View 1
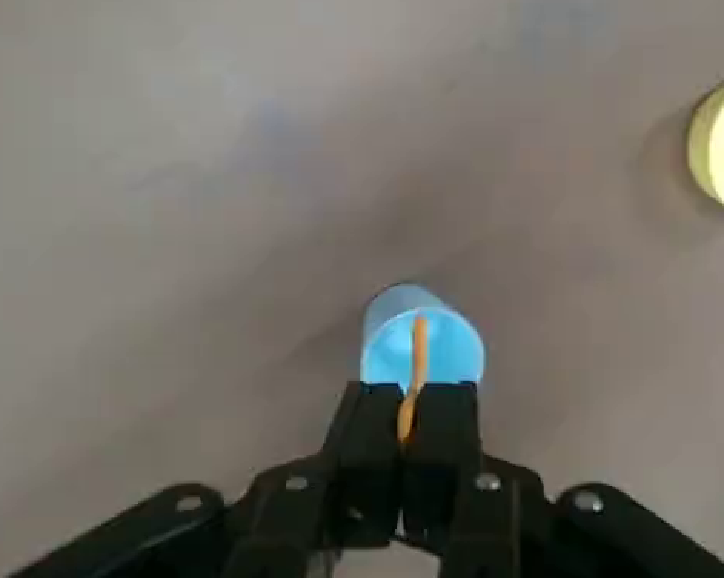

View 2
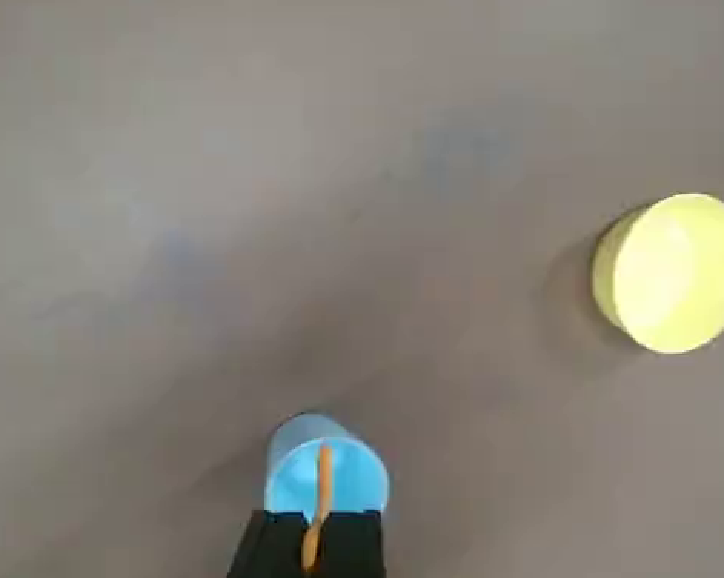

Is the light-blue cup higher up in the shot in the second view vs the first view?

no

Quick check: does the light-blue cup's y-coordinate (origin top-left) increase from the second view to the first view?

no

